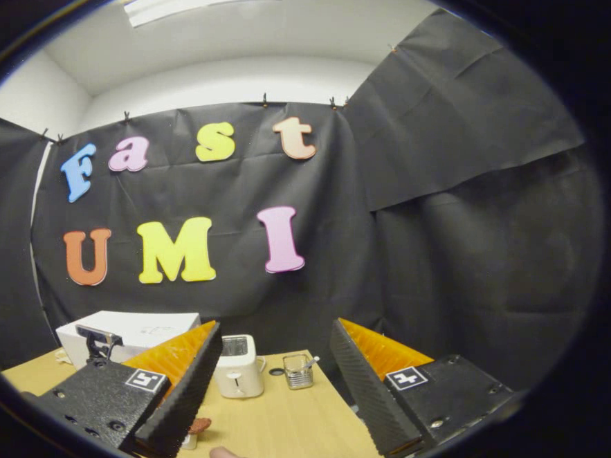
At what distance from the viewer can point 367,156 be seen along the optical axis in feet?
3.245

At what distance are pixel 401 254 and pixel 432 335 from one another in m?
0.384

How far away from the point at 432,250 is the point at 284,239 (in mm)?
590

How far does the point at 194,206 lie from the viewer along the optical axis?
0.880 meters

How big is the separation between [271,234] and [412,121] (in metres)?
0.792

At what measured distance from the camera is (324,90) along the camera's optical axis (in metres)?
1.236

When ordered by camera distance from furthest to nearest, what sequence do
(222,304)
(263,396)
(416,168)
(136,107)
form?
(136,107) > (222,304) > (416,168) > (263,396)

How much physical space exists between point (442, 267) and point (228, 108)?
51.07 inches

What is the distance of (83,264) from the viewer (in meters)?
0.621

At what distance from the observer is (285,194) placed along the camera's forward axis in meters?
0.978

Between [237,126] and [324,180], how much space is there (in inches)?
21.69

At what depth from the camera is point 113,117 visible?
894 mm

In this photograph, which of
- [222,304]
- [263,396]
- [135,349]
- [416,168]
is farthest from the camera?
[222,304]

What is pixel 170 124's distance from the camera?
904mm

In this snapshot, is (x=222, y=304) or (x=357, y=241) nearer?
(x=222, y=304)

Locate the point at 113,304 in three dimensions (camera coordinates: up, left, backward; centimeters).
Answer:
(-38.4, 83.4, -65.4)

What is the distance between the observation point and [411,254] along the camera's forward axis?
0.780 m

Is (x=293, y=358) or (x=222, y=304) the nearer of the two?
(x=293, y=358)

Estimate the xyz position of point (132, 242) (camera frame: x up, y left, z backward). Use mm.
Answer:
(-62, 759, -764)

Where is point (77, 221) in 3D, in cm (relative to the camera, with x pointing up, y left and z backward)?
(5.9, 108.6, -64.0)

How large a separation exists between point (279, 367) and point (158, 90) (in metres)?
2.048

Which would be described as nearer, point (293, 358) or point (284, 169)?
point (293, 358)

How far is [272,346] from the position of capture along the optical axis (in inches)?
33.13
